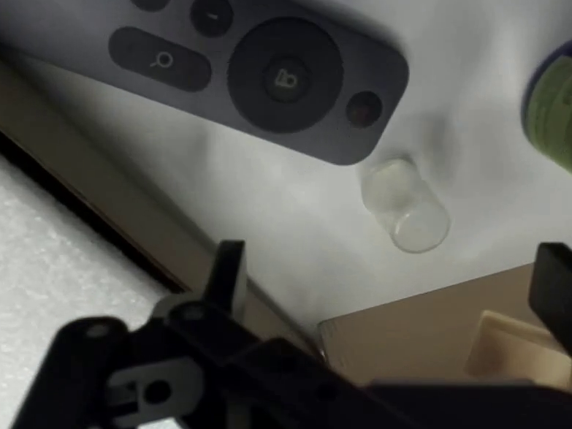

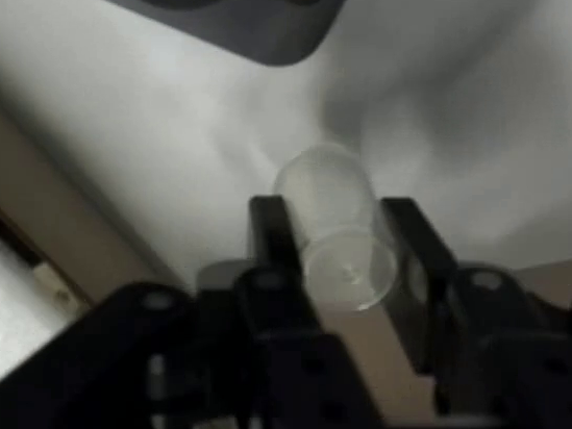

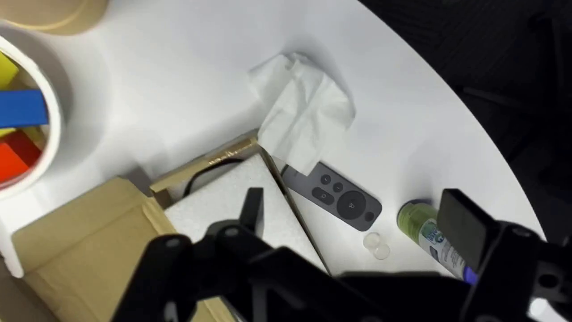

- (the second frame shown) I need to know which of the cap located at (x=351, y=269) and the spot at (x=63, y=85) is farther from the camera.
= spot at (x=63, y=85)
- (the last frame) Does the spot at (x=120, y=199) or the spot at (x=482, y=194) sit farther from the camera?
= spot at (x=482, y=194)
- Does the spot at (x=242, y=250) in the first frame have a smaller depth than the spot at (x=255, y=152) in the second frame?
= Yes.
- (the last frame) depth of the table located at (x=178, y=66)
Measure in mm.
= 352
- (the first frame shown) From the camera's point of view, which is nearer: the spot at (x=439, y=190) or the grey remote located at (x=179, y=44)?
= grey remote located at (x=179, y=44)
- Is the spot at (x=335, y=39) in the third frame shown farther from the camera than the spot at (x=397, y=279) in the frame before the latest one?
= Yes.
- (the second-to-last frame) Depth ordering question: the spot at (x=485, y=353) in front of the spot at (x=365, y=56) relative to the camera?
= Yes.
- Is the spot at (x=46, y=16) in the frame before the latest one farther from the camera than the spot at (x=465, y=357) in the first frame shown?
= No.
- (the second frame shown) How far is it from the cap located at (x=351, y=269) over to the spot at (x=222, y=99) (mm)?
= 67
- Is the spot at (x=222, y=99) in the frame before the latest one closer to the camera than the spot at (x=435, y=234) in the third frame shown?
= Yes.
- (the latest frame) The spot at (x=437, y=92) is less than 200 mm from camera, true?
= No.
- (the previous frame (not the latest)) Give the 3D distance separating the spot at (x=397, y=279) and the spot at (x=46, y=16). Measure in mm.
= 102
